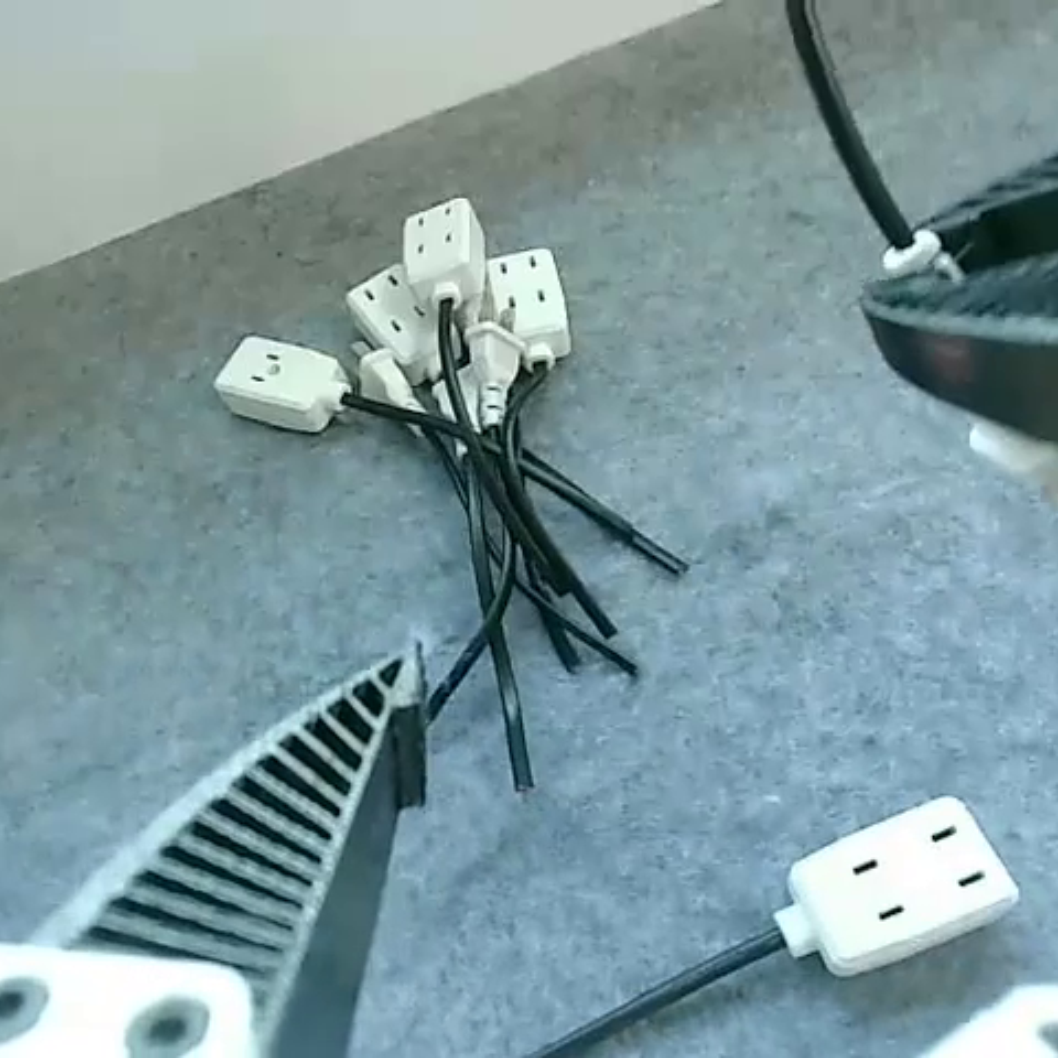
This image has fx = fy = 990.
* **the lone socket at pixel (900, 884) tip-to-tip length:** 0.056 m
